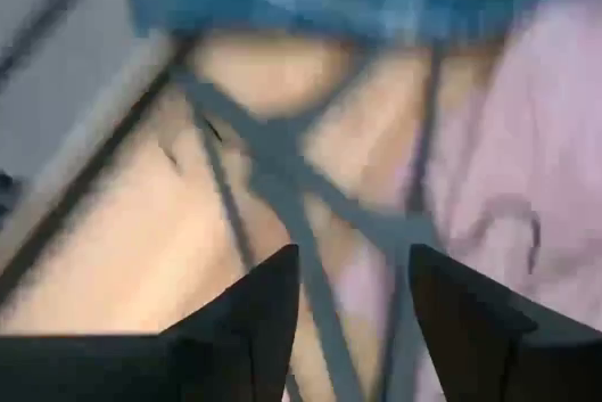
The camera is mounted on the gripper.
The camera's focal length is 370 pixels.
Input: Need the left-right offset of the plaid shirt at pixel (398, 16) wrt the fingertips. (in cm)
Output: right: 5.4 cm
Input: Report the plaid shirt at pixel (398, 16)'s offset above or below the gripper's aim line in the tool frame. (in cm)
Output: up: 9.7 cm
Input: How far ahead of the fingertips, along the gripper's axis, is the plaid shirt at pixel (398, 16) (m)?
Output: approx. 0.260 m
